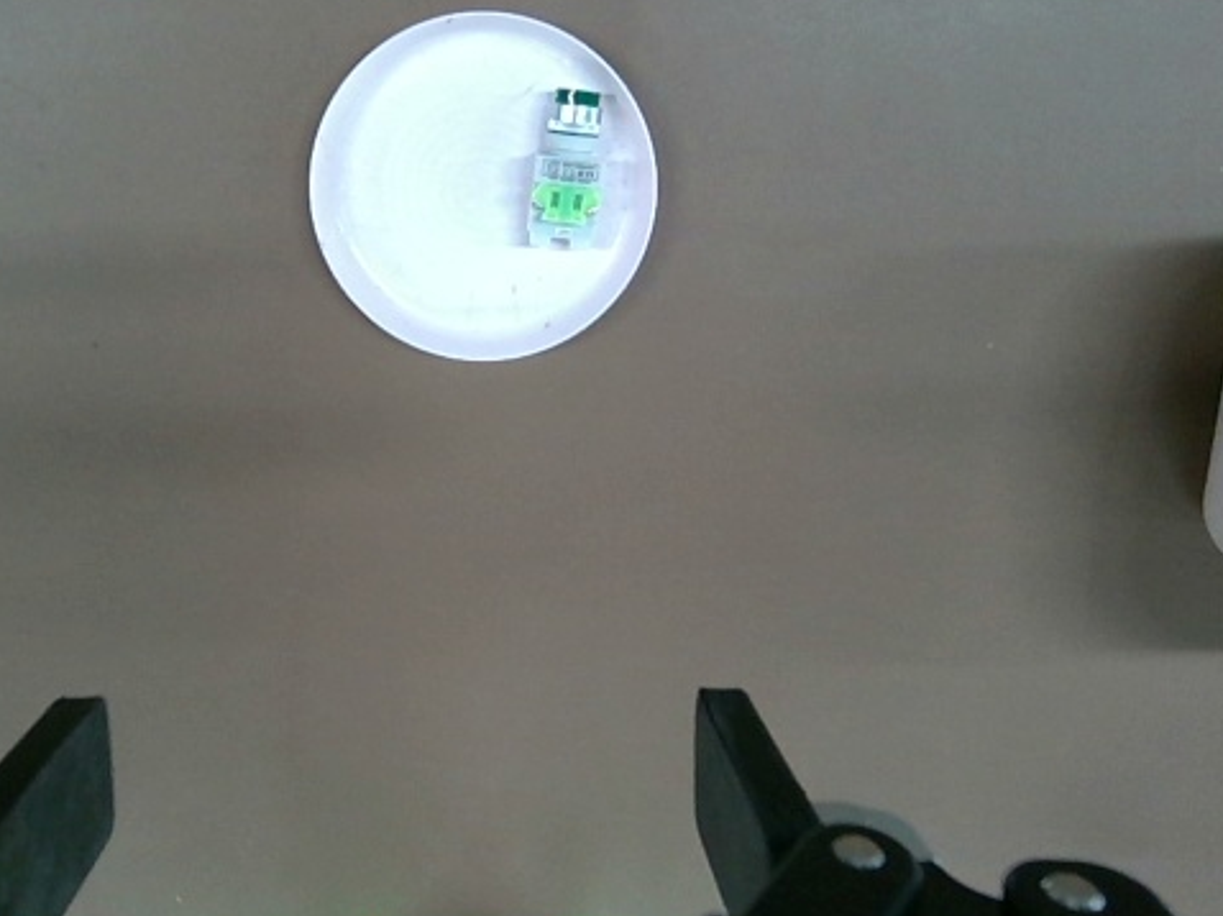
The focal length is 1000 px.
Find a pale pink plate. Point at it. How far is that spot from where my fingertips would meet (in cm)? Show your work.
Where the fingertips would meet: at (408, 716), depth ≈ 16.4 cm
Pale pink plate: at (426, 203), depth ≈ 54.4 cm
Forward = object depth - fingertip depth = 54.4 - 16.4 = 38.0 cm
Right of the fingertips ≈ -1.4 cm
Down from the fingertips ≈ -13.8 cm
Distance = sqrt(forward^2 + right^2 + down^2) = sqrt(38.0^2 + (-1.4)^2 + (-13.8)^2) = 40.5 cm
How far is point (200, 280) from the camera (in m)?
0.558
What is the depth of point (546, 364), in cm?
56.8
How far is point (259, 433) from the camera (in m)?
0.580
